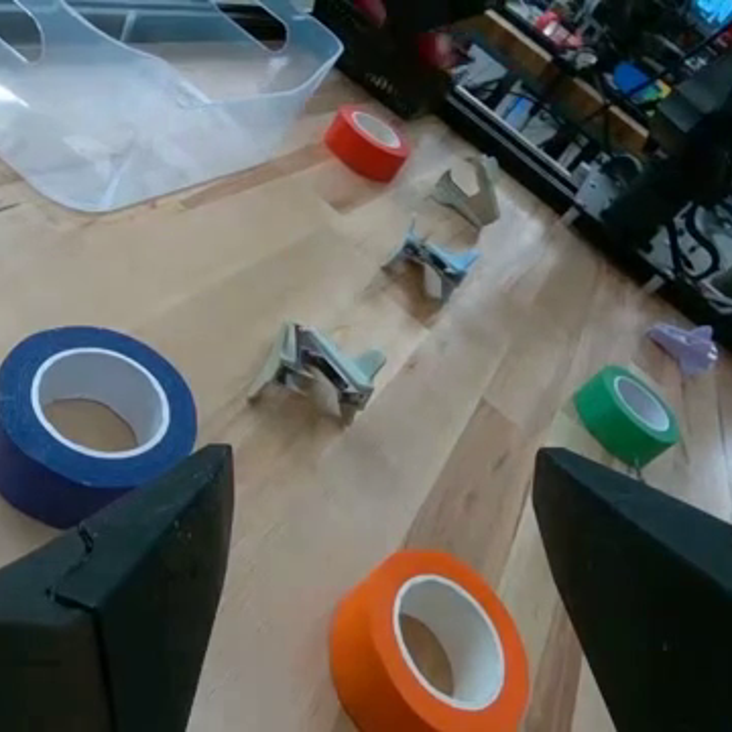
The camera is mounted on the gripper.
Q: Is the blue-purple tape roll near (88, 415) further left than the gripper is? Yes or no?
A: yes
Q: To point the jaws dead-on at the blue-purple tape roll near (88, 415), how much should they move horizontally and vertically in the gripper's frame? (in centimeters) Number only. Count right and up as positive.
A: -9, -4
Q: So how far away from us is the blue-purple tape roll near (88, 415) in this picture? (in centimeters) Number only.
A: 23
